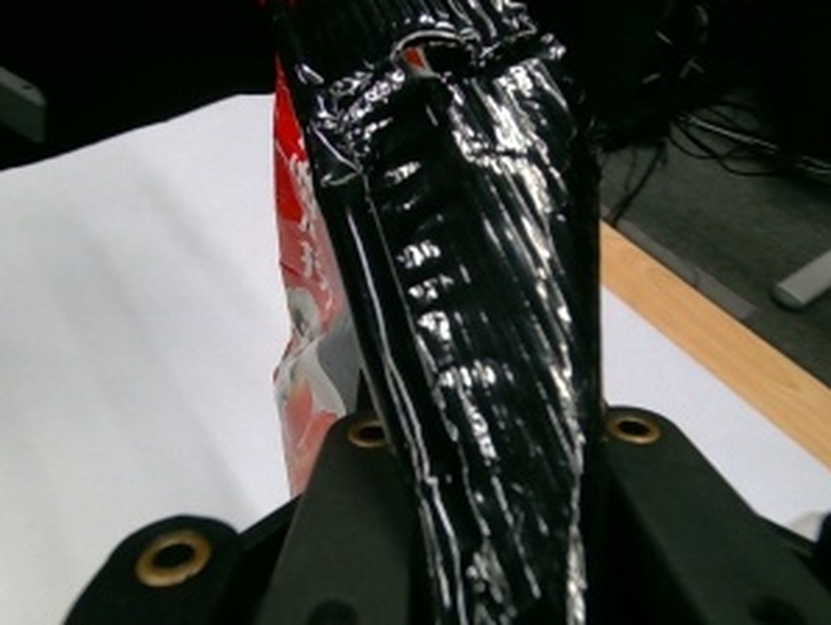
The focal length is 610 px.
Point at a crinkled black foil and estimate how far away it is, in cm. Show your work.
Position in the image: (455, 188)
Edges: (357, 324), (596, 258)
Apparent size = √((596 - 357)² + (324 - 258)²) = 248 px
Real size ≈ 2.9 cm
Distance = focal length × real size / apparent size = 610 × 2.9 / 248 = 7.1 cm
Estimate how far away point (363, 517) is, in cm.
6.4
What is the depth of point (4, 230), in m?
0.467
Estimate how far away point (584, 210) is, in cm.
7.2
